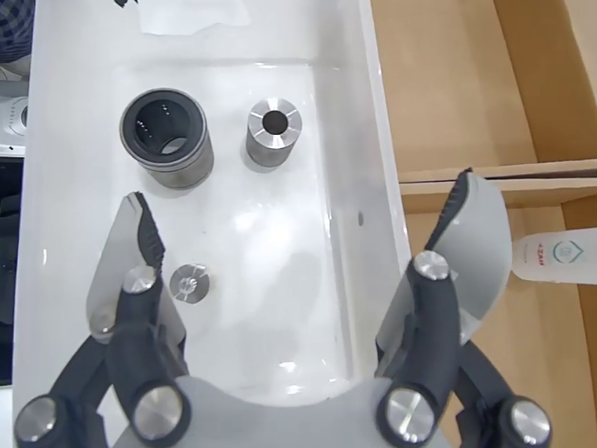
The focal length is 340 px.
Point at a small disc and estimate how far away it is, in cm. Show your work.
Pixel: (189, 283)
Opposite edges: (189, 264), (189, 303)
Apparent size = 303 − 264 = 39 px
Actual size ≈ 2.4 cm
Depth = focal length × actual size / apparent size = 340 × 2.4 / 39 = 20.9 cm
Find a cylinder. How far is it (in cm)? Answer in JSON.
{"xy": [274, 132], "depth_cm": 24.8}
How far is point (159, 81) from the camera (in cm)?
28.0
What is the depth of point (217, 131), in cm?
28.0
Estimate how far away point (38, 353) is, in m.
0.151
